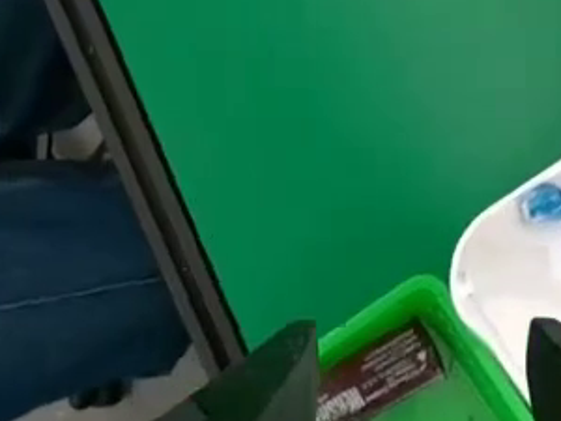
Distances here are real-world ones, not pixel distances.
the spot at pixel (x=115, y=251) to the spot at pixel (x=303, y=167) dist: 10 inches
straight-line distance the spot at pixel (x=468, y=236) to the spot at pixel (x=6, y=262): 14 inches
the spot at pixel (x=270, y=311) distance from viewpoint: 10 inches
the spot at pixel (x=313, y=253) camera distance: 10 inches
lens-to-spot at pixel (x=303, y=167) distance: 10 inches
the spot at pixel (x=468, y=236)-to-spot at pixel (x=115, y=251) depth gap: 9 inches
